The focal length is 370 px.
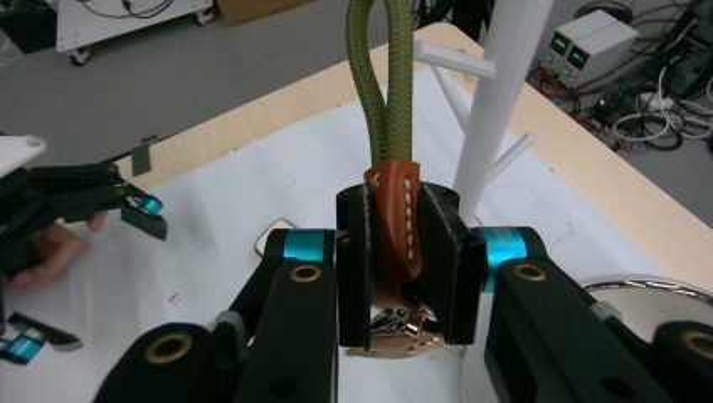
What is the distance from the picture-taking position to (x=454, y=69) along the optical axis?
14.4 centimetres

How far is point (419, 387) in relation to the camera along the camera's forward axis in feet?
0.861

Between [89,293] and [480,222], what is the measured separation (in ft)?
1.158

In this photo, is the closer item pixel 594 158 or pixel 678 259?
pixel 678 259

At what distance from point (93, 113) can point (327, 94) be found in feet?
4.348

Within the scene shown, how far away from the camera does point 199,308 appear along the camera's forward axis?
308 mm

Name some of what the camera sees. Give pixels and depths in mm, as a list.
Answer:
- stand (505, 93): 165 mm

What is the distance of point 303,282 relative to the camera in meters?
0.065

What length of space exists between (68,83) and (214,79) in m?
0.623

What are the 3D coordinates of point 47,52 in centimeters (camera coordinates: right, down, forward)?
(-134.4, -64.7, 158.4)

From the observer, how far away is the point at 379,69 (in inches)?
18.54

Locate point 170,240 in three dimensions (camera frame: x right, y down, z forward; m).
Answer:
(-0.176, 0.038, 0.345)

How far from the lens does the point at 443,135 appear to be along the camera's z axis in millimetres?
385

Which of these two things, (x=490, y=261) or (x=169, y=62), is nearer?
(x=490, y=261)

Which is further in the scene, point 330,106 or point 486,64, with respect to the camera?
point 330,106

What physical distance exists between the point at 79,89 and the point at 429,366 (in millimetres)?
1731

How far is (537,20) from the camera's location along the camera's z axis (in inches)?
5.46

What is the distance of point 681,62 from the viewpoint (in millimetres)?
1154
